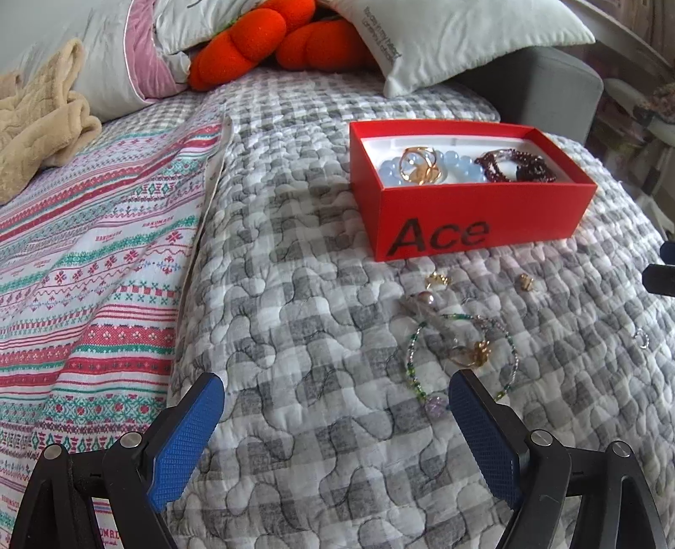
- As seen in the photo, which lies farther from the camera: pixel <427, 543> or pixel <328, 359>?
= pixel <328, 359>
- depth of pixel <208, 499>
[m] Leave out the unit.
= 0.116
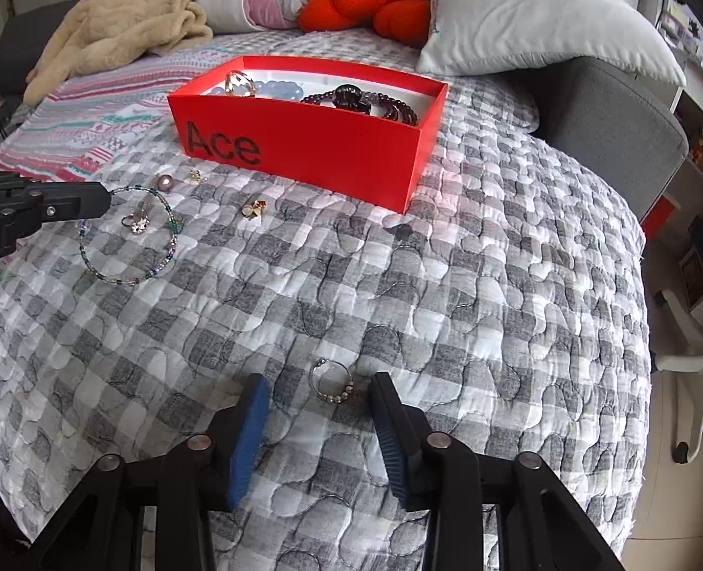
- As seen in the photo, which lies farther from the camera: pixel <113, 150> or pixel <298, 121>?
= pixel <113, 150>
- depth of pixel <280, 210>
[m] Leave out the unit.
= 0.181
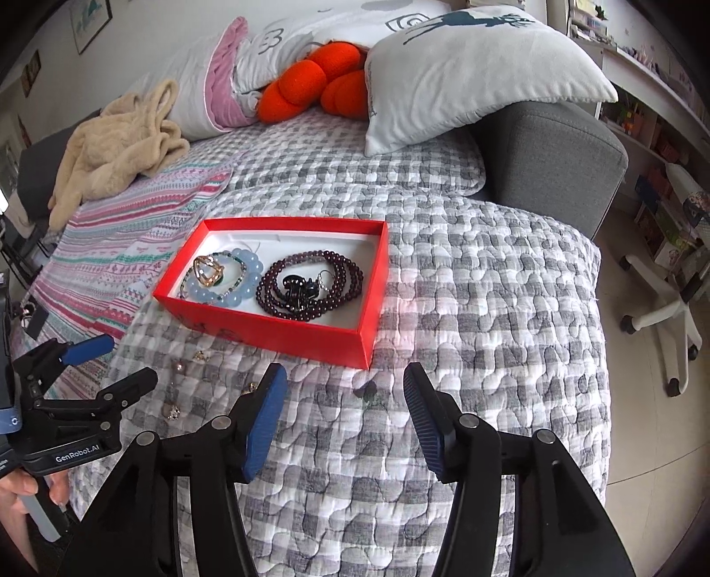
- As seen in the photo, which lies farther from the camera: pixel <489, 245> or pixel <294, 390>?
= pixel <489, 245>
- depth of pixel <360, 258>
[m] Leave out the unit.
= 0.199
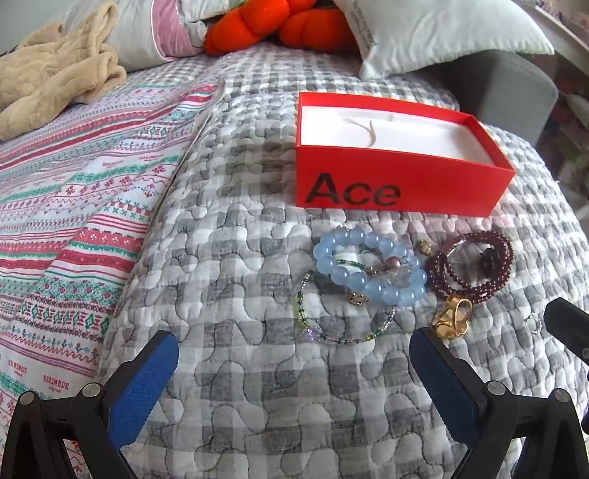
- As seen in the photo, which lies farther from the camera: pixel <244, 80> or pixel <284, 248>?
= pixel <244, 80>
- depth of pixel <198, 247>
[m] Leave out the unit.
= 0.190
